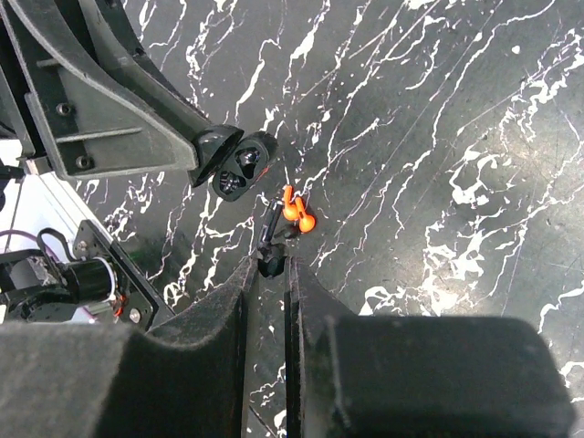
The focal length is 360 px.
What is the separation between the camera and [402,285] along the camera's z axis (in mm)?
297

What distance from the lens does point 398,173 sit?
29.0 centimetres

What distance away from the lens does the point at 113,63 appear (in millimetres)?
211

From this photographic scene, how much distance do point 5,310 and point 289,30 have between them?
0.41 m

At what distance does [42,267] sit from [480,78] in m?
0.48

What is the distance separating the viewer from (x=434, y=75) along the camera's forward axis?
0.27 metres

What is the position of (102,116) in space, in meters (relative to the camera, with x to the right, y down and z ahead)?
(-0.103, -0.057, 0.192)

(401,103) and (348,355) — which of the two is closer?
(348,355)

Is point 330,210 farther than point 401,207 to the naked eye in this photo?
Yes

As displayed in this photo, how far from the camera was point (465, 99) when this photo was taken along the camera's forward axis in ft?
0.85

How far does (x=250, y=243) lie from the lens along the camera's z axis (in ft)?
1.24

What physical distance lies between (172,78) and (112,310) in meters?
0.34

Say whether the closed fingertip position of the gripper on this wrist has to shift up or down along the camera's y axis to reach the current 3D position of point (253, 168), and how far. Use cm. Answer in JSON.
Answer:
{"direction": "up", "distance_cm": 4.7}

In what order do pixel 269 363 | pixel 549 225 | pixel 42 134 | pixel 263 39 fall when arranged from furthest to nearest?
pixel 269 363, pixel 263 39, pixel 549 225, pixel 42 134

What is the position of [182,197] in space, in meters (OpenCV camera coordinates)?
(-0.132, -0.030, 0.428)

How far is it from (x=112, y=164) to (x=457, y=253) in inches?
9.66

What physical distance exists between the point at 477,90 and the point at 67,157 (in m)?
0.27

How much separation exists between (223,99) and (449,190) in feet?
0.81

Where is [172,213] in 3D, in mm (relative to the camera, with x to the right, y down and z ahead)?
(-148, -10, 440)

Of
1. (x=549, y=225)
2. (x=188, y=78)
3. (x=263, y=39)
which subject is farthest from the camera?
(x=188, y=78)

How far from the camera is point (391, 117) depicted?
0.29 m

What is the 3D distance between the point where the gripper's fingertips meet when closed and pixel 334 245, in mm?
183

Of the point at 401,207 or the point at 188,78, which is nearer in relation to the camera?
the point at 401,207

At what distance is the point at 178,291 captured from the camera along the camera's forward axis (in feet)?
1.47

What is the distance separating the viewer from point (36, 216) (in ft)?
2.09

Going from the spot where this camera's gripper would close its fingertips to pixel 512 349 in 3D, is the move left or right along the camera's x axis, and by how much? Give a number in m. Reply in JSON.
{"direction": "right", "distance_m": 0.028}

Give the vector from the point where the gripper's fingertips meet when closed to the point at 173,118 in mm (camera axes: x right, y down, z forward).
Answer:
(-60, -76, 55)
